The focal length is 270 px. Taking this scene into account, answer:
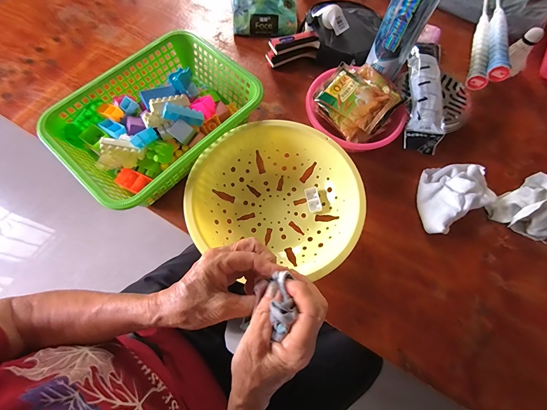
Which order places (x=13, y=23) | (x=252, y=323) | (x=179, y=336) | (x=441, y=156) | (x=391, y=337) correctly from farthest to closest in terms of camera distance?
(x=13, y=23) > (x=441, y=156) > (x=179, y=336) > (x=391, y=337) > (x=252, y=323)

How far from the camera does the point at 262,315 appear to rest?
0.25 metres

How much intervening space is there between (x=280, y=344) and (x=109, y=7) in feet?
2.57

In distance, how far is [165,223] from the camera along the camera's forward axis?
0.99 m

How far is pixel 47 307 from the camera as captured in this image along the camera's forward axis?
0.28 m

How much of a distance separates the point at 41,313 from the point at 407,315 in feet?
1.48

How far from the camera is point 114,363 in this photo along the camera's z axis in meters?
0.27

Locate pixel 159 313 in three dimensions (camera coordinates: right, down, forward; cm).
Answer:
(-10.9, 10.4, 26.1)

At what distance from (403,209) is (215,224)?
306 millimetres

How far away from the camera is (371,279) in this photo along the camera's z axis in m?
0.41

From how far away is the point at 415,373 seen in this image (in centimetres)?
37.0

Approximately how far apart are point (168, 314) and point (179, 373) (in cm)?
17.5

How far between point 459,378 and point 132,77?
2.191 feet

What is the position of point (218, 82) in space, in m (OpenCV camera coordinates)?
(-0.100, -0.224, 0.498)

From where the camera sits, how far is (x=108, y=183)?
41.8 centimetres

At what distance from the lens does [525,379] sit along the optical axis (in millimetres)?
368

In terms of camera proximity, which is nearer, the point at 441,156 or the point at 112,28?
the point at 441,156

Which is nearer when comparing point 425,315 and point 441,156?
point 425,315

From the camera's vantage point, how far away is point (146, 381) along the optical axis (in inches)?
11.42

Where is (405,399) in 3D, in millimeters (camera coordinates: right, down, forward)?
(389, 574, 806)

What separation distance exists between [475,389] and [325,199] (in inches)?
12.74

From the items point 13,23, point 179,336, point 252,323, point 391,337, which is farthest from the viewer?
point 13,23

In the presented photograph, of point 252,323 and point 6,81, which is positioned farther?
point 6,81
